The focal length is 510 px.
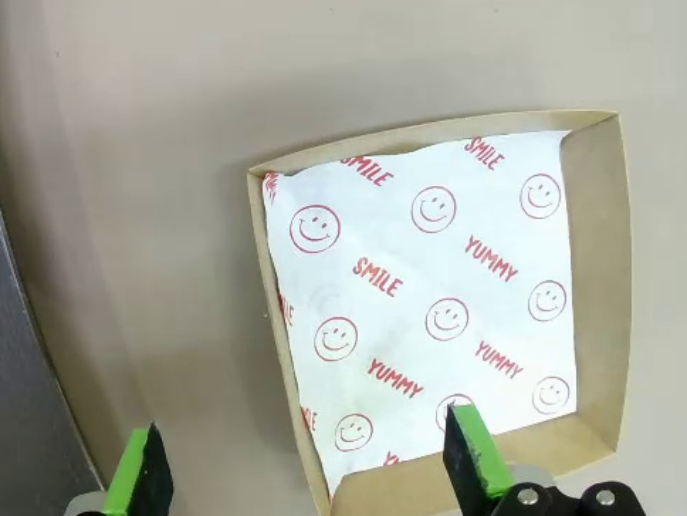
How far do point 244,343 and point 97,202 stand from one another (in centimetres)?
7.8

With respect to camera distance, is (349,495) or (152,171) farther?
(349,495)

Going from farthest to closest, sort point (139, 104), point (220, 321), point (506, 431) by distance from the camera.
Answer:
point (506, 431) → point (220, 321) → point (139, 104)

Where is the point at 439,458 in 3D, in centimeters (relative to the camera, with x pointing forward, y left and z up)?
(21.1, -4.3, -8.7)

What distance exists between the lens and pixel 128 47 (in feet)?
0.539

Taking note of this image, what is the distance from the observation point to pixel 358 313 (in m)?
0.196

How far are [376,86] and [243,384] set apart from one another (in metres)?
0.125

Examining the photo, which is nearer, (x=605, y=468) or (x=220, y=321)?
(x=220, y=321)

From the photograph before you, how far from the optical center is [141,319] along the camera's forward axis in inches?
7.34

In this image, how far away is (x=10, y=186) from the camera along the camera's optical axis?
169 millimetres

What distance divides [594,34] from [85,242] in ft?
0.722

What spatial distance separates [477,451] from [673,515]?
0.260 metres

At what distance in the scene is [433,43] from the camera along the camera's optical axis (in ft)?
0.582

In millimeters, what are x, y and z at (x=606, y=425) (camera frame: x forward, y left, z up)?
(199, -117, -73)

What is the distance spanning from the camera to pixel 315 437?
0.639ft

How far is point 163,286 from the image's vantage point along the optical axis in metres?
0.185

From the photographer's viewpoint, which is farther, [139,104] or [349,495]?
[349,495]

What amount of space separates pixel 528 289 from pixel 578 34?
10.8 centimetres

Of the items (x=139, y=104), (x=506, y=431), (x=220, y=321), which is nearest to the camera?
(x=139, y=104)

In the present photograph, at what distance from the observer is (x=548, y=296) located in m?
0.205

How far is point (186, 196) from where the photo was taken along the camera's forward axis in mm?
179

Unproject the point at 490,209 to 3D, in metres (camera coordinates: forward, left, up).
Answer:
(0.194, -0.057, 0.019)

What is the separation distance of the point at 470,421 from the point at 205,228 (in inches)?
4.47
